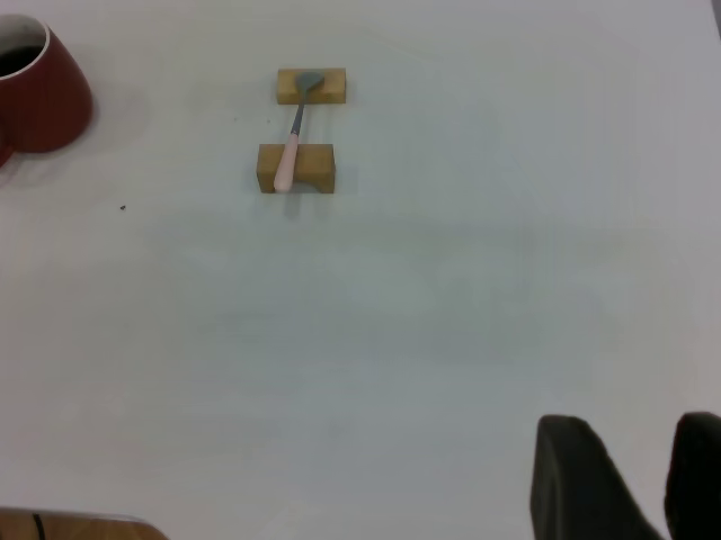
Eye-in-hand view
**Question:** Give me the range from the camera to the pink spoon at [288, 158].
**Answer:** 539 millimeters

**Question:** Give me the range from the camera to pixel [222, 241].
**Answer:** 548 millimeters

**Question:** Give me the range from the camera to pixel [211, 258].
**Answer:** 541 millimeters

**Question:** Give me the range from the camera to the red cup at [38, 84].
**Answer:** 550 millimeters

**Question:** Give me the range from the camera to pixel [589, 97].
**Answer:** 609 millimeters

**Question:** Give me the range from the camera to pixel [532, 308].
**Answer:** 511 millimeters

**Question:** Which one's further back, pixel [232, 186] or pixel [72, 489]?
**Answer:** Pixel [232, 186]

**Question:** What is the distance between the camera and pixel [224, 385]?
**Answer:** 489 millimeters

